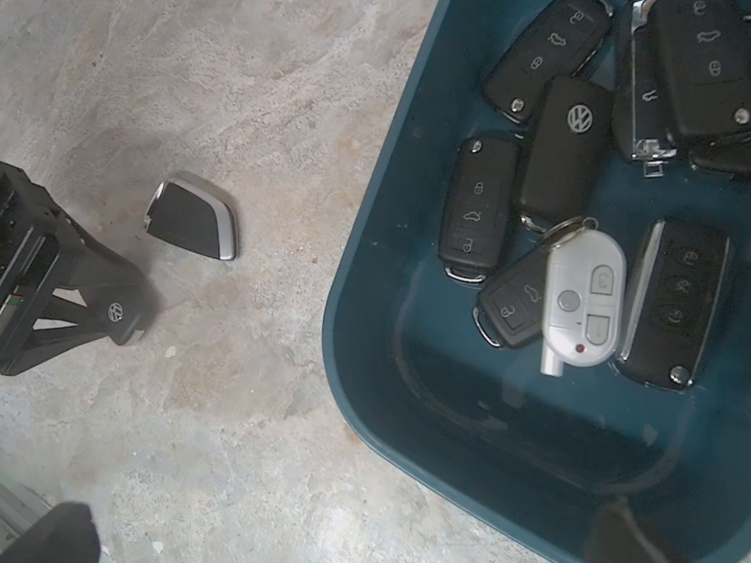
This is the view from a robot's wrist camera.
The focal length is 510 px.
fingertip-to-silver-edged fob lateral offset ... 100 millimetres left
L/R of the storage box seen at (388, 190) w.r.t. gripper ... Right
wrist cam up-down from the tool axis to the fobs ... 11 millimetres up
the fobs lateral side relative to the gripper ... Right
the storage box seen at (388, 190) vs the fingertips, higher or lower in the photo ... Higher
